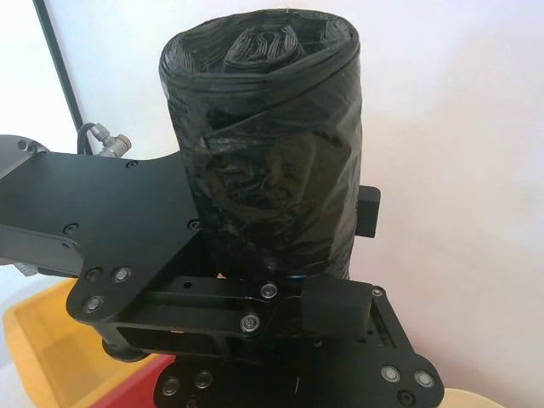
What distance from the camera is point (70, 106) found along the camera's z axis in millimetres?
741

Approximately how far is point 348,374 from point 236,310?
0.04m

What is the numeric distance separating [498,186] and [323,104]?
19.2 centimetres

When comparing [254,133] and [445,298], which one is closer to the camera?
[254,133]

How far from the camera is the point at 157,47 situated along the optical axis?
424 millimetres

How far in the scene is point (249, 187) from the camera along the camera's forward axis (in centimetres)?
8.3

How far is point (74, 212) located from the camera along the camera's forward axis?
11.0 cm

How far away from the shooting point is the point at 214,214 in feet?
0.31

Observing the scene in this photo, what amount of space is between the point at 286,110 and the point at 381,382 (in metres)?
0.08

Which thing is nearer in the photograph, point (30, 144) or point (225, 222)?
point (225, 222)

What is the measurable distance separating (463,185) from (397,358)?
0.547 feet

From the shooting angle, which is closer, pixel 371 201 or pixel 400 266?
pixel 371 201

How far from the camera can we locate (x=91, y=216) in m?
0.11

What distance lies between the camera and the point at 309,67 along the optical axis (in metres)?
0.07

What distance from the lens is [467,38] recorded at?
196 mm

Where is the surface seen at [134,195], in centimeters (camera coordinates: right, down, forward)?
(-4.8, -0.3, 11.4)

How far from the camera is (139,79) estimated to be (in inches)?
19.33

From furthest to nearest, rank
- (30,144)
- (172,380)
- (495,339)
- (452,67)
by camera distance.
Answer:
(495,339), (452,67), (30,144), (172,380)

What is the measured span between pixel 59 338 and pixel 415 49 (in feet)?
1.59

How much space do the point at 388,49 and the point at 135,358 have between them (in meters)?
0.24

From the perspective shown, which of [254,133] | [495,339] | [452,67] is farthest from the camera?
[495,339]

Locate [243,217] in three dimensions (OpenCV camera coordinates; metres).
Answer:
(-0.008, 0.004, 0.090)

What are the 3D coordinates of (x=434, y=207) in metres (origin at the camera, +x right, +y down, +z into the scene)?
(0.121, 0.003, 0.249)
